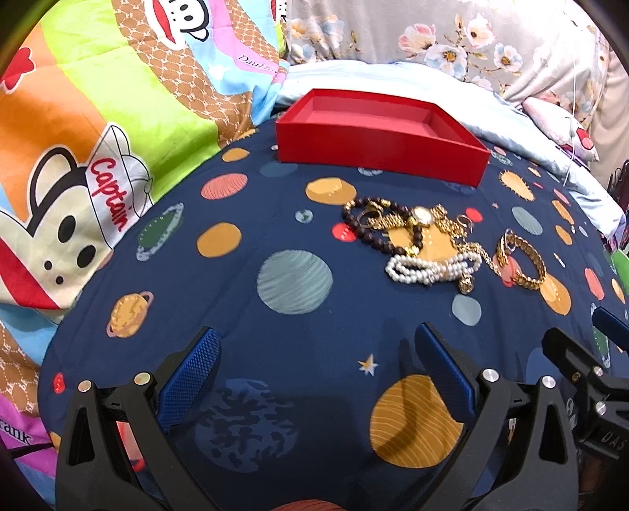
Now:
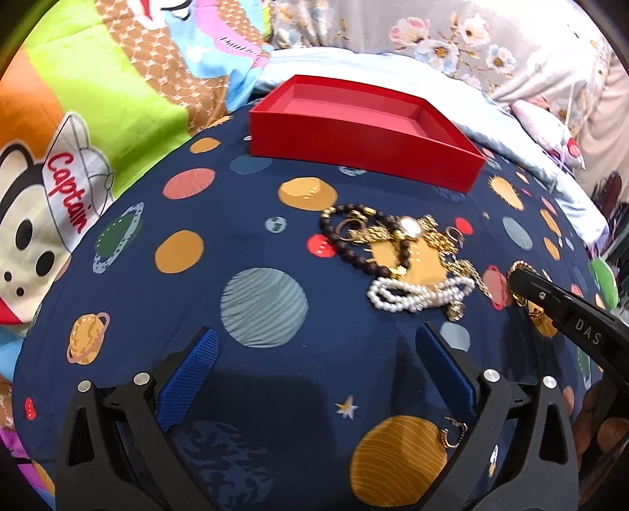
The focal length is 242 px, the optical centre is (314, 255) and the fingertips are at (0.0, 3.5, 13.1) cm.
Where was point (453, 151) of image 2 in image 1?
[459, 147]
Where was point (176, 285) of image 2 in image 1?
[216, 266]
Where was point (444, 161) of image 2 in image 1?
[454, 159]
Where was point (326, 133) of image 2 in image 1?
[344, 138]
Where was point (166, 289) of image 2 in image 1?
[207, 269]
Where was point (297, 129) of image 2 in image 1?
[318, 136]
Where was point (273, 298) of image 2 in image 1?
[303, 274]
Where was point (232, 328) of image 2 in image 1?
[267, 298]
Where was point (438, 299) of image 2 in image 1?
[448, 272]
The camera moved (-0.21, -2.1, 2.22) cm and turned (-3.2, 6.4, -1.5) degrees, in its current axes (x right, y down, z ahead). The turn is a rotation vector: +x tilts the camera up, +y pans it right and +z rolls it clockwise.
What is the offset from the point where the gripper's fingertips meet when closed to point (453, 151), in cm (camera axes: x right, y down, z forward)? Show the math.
Same point in image 1: (459, 147)
Lens distortion: too large to triangulate
Estimated depth: about 18.9 cm
Right of the camera: about 13.3 cm
Down from the camera: about -10.0 cm
Offset = (right, down, depth) - fingertips = (13.3, -10.0, 18.9) - (0.0, 3.5, 13.1) = (13.3, -13.5, 5.8) cm
Between the fingers? no
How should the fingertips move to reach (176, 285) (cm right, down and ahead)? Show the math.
Same point in image 1: (216, 266)
Lens distortion: too large to triangulate
Estimated depth: about 12.7 cm
Right of the camera: about -8.2 cm
Down from the camera: about 1.8 cm
Offset = (right, down, depth) - fingertips = (-8.2, 1.8, 12.7) - (0.0, 3.5, 13.1) = (-8.2, -1.7, -0.4) cm
Between the fingers? no
